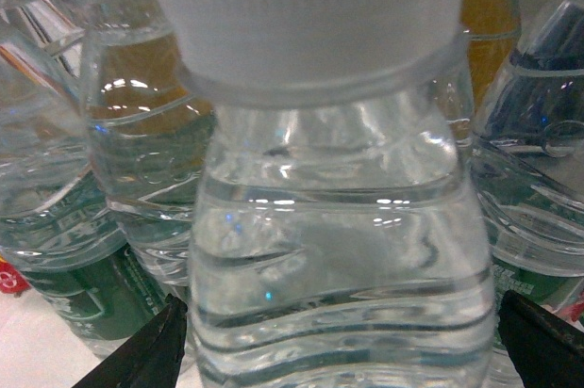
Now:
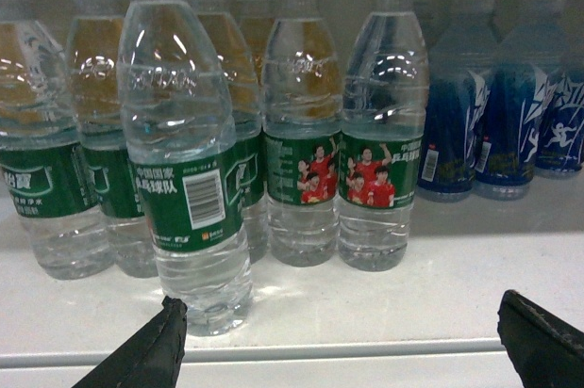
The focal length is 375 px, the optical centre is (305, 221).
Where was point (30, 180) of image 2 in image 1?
[70, 304]
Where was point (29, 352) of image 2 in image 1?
out of view
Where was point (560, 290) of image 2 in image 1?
out of view
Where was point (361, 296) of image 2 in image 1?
out of view
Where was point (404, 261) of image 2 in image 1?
out of view
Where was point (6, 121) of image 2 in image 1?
[11, 235]
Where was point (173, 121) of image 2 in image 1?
out of view
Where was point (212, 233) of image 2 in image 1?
out of view
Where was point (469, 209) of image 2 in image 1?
out of view
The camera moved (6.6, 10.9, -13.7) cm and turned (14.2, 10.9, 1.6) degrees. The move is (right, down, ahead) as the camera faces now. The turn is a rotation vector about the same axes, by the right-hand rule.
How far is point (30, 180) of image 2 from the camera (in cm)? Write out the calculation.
Match in image 1: (70, 304)
Lens distortion: small
Corrected for the turn = (70, 304) rotated by (-14.2, -10.9, -1.6) degrees = (-74, 444)
Disparity in y = 444 - 180 = 264 px
Pixels from centre = 444 - 221 = 223 px
Depth = (focal length · move down - pixels from centre · move ahead) / disparity = (375 · 10.9 - 223 · (-13.7)) / 264 = (4087.5 - (-3055.1)) / 264 = 7142.6 / 264 = 27.1 cm
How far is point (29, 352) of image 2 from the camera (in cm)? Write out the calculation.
Match in image 1: out of view, so can't triangulate
Depth by eye ≈ 24.9 cm
